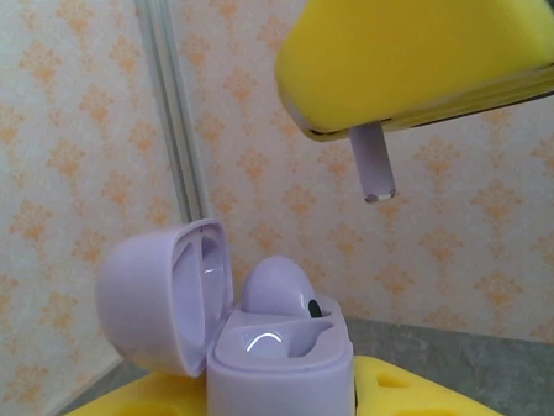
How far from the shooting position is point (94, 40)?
67.4 cm

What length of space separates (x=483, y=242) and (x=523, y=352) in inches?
5.69

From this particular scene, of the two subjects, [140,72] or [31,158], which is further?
[140,72]

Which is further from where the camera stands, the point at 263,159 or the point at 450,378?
the point at 263,159

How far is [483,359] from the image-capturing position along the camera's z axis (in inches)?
22.34

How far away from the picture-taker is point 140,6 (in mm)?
738

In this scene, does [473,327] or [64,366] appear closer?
[64,366]

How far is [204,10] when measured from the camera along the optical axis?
72.2 centimetres

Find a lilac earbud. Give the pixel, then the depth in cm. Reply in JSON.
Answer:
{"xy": [370, 166], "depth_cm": 8.9}

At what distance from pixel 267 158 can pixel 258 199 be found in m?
0.07

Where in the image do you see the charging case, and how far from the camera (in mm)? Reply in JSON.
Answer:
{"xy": [274, 400], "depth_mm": 57}

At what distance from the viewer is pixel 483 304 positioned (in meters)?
0.67

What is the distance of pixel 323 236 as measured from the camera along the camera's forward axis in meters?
0.75

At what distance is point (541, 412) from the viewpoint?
1.564 feet

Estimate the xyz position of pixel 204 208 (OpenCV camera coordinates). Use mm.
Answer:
(-124, 0, 833)

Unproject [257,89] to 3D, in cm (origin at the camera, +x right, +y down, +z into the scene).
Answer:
(-2.9, -17.7, 72.4)

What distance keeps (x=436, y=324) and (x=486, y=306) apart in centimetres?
7.9

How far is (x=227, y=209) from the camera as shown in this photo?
0.82 m

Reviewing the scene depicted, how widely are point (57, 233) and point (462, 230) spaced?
533 mm
